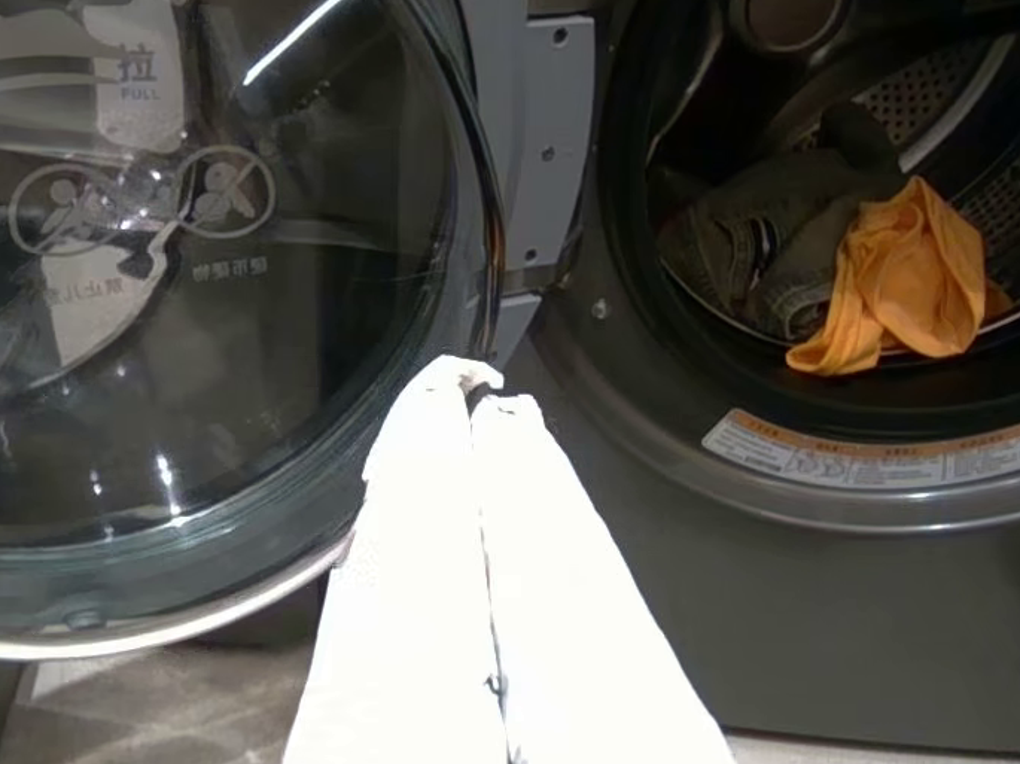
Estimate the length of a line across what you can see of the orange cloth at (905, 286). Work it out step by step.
Real span ≈ 15.7 cm
Endpoints: (825, 374), (965, 222)
Span in pixels = √((965 - 825)² + (374 - 222)²) = 207 px
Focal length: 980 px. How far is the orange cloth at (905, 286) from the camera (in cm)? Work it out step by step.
Distance from the camera = focal length × real span / span in pixels = 980 × 15.7 / 207 = 74.3 cm
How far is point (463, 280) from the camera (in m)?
0.526
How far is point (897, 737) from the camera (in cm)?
90.0
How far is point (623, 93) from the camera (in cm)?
57.2
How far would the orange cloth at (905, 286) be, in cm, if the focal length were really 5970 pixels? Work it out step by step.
Distance from the camera = focal length × real span / span in pixels = 5970 × 15.7 / 207 = 452.8 cm
